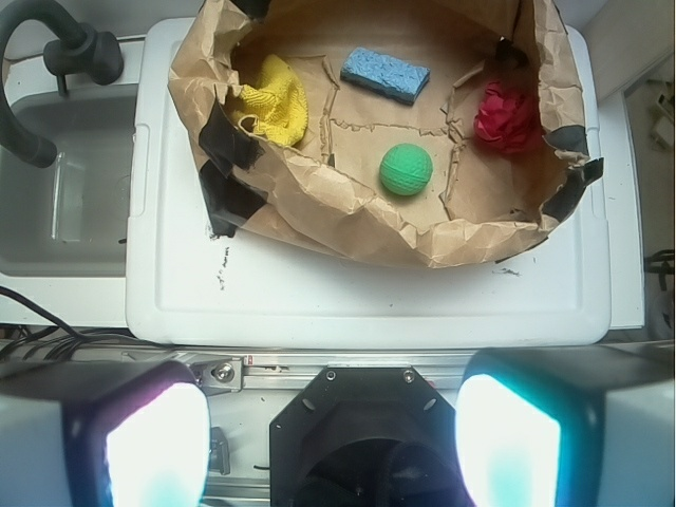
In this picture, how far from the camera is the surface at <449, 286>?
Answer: 26.7cm
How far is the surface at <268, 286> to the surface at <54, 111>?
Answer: 25.8cm
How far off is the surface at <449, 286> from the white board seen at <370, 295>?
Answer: 6.2cm
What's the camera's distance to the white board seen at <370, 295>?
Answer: 26.7cm
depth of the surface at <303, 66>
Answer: 28.5cm
